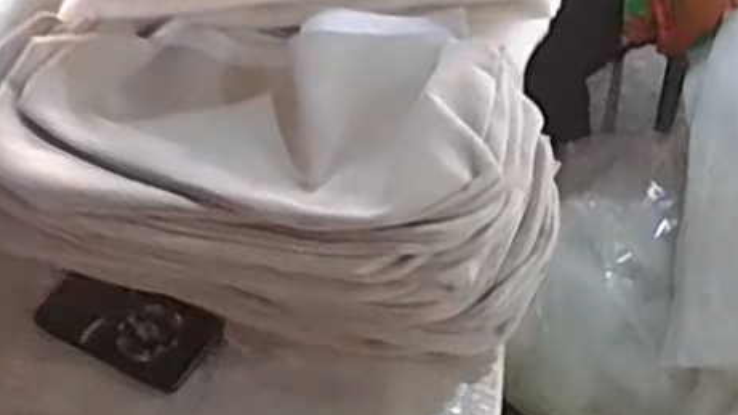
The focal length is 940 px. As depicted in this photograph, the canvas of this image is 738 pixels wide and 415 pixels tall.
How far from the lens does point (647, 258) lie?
1.296 meters

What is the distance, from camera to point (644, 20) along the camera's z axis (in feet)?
4.835

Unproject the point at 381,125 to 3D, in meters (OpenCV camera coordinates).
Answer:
(0.012, -0.071, 0.820)

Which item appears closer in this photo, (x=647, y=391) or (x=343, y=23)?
(x=343, y=23)

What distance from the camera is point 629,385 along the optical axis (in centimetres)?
127.8

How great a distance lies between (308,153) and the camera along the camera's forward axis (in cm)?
82.0

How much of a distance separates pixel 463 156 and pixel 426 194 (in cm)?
4.4

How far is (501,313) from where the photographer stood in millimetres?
827

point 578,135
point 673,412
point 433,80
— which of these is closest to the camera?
point 433,80

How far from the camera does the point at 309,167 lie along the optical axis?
0.801m

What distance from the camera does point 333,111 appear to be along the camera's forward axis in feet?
2.734

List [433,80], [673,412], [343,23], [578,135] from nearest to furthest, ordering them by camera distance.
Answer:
[433,80], [343,23], [673,412], [578,135]

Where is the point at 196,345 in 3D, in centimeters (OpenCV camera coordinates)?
(-15.3, 12.3, 85.7)

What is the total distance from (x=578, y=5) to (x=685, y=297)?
2.025 ft

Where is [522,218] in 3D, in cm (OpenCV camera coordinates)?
(14.1, 1.0, 85.1)

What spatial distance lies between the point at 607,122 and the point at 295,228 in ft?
4.743

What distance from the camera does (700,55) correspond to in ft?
4.752

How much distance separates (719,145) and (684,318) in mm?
248

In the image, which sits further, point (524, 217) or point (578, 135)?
point (578, 135)

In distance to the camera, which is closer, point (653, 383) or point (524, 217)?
point (524, 217)

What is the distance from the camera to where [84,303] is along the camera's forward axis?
898mm

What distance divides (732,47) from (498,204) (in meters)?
0.766

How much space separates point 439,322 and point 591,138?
937mm
